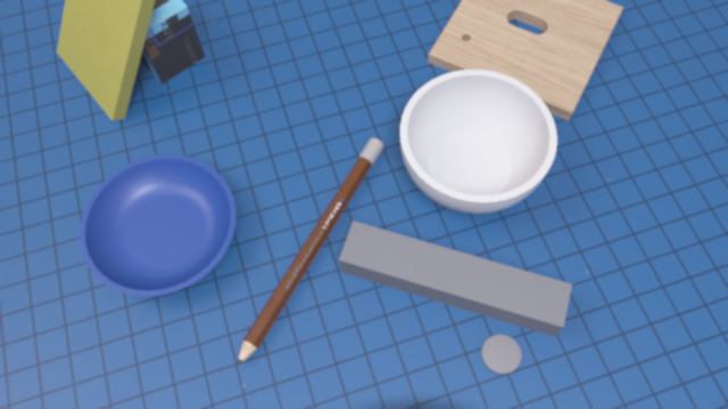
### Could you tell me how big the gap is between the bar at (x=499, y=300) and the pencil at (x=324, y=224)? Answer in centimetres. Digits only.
1.1

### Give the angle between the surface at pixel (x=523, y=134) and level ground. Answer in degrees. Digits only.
61

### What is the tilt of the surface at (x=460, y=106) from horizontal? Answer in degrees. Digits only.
62

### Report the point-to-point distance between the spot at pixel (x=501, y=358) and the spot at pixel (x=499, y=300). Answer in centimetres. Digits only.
3.0

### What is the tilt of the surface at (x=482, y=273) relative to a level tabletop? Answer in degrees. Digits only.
0

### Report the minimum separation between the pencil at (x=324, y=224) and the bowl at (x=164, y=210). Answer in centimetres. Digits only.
3.2

